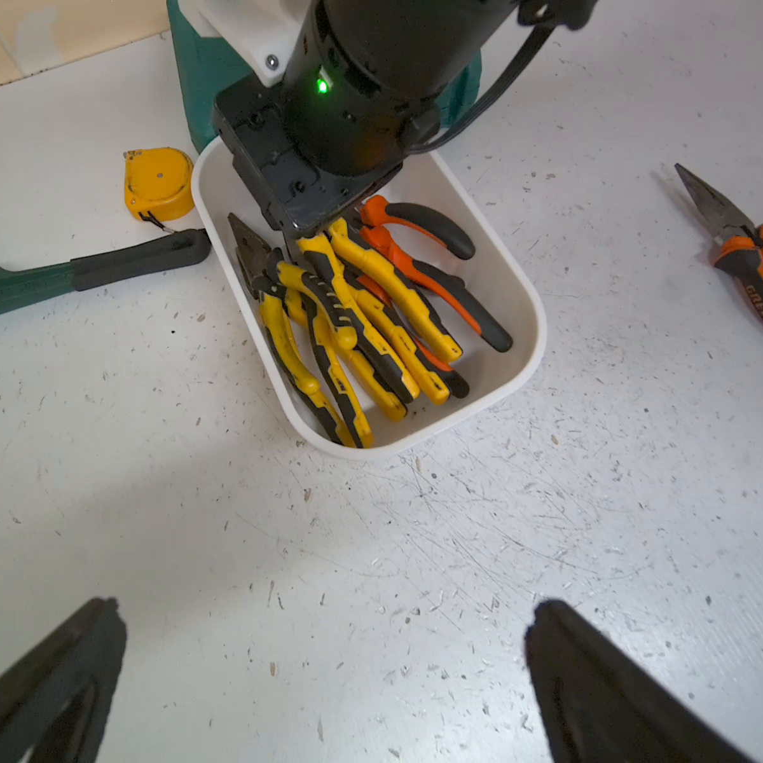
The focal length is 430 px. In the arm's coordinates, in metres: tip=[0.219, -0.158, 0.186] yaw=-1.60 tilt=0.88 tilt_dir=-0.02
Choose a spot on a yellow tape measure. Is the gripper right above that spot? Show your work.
Yellow tape measure: pixel (158, 185)
Going straight down, the gripper lands at: (331, 591)
Offset right in the picture: about -0.140 m
Offset up in the picture: about 0.282 m
Picture right, in the arm's axes = (cos(yaw), sin(yaw)) = (cos(-1.60), sin(-1.60)) = (-0.029, -1.000)
Picture up, in the arm's axes = (-sin(yaw), cos(yaw)) = (1.000, -0.029)
Move = offset right * picture right + offset up * picture up = -0.140 * (-0.029, -1.000) + 0.282 * (1.000, -0.029) = (0.286, 0.132) m
New position = tip + move = (0.219, -0.158) + (0.286, 0.132) = (0.505, -0.026) m
Distance to move = sqrt(0.286^2 + 0.132^2) = 0.315 m
Lined up (within 0.02 m)? 0.315 >= 0.02, so no
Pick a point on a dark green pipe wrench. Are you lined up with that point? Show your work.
Dark green pipe wrench: pixel (50, 278)
Going straight down, the gripper lands at: (331, 591)
Offset right in the picture: about -0.215 m
Offset up in the picture: about 0.205 m
Picture right, in the arm's axes = (cos(yaw), sin(yaw)) = (cos(-1.60), sin(-1.60)) = (-0.029, -1.000)
Picture up, in the arm's axes = (-sin(yaw), cos(yaw)) = (1.000, -0.029)
Move = offset right * picture right + offset up * picture up = -0.215 * (-0.029, -1.000) + 0.205 * (1.000, -0.029) = (0.211, 0.209) m
New position = tip + move = (0.219, -0.158) + (0.211, 0.209) = (0.430, 0.051) m
Distance to move = sqrt(0.211^2 + 0.209^2) = 0.297 m
Lined up (within 0.02 m)? 0.297 >= 0.02, so no
